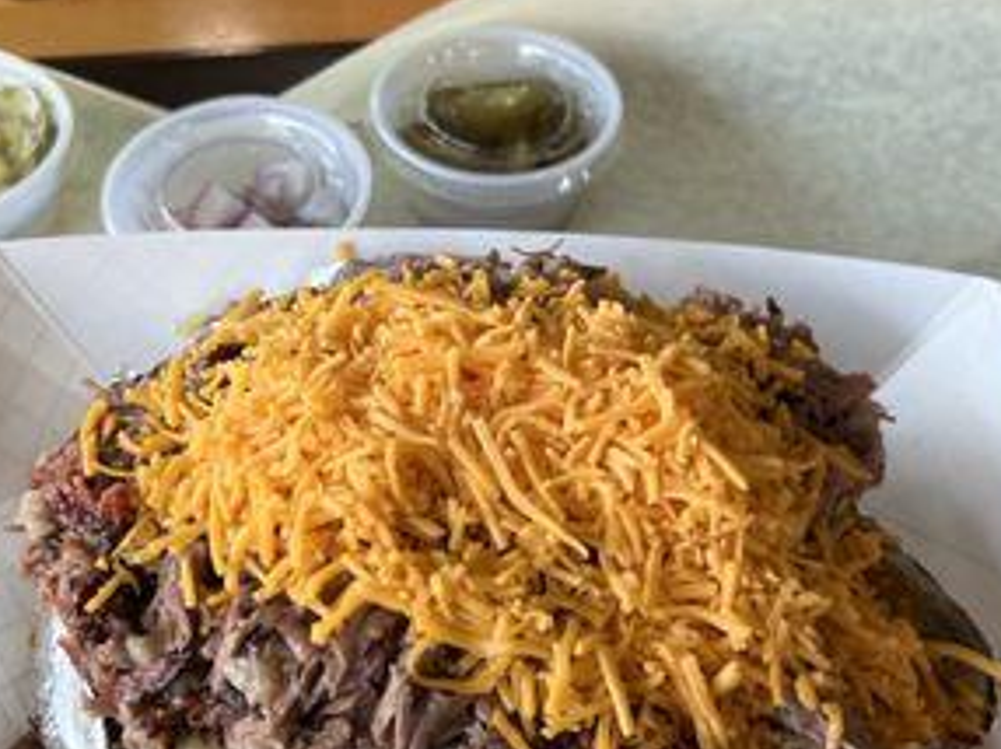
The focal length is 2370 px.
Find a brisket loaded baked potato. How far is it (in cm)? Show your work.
Location: (505, 628)
Edges: (22, 509), (967, 747)
Size in the image = sqrt((967 - 22)^2 + (747 - 509)^2) = 975 px
Physical size ≈ 17.4 cm
Depth = focal length * physical size / size in the image = 2370 * 17.4 / 975 = 42.3 cm
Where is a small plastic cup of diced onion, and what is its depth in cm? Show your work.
Location: (239, 169)
Edges: (106, 180), (369, 162)
Size in the image = sqrt((369 - 106)^2 + (180 - 162)^2) = 264 px
Physical size ≈ 6.4 cm
Depth = focal length * physical size / size in the image = 2370 * 6.4 / 264 = 57.5 cm
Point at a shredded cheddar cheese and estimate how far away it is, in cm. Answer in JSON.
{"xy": [537, 509], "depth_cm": 42.1}
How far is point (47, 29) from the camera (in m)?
0.673
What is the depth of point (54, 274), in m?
0.526
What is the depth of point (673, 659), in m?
0.413
